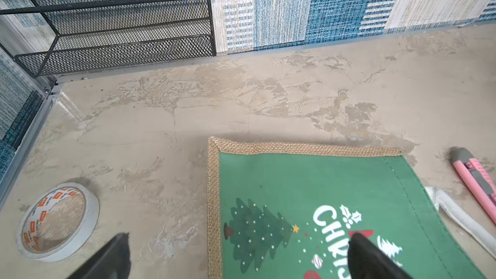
> Facing the same way as the lens, would the tape roll be off to your right or left?
(A) left
(B) right
(A)
> With respect to the tape roll, does a leftward slide of the gripper in the camera image move it away from it or toward it?
(A) toward it
(B) away from it
(A)
